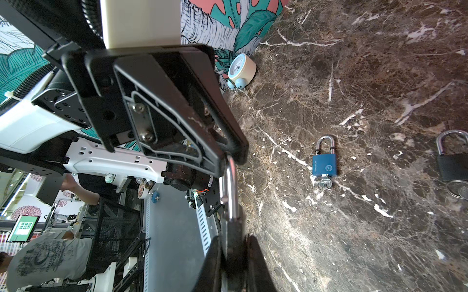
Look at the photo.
Prompt: Is the small key at <325, 183> neither left of the centre nor in the exact middle of the photo?
Response: yes

Prompt: Sliding the padlock at <324, 161> straight sideways out of the frame, which way is the longer trip, right or left?
Response: left

Prompt: From which side should air be blown at the small key at <325, 183> to move it away from the photo's middle, right or left?
Response: left

Prompt: Would the padlock at <324, 161> be in the half of this photo touching the neighbouring image if the neighbour went on the left?
Response: no

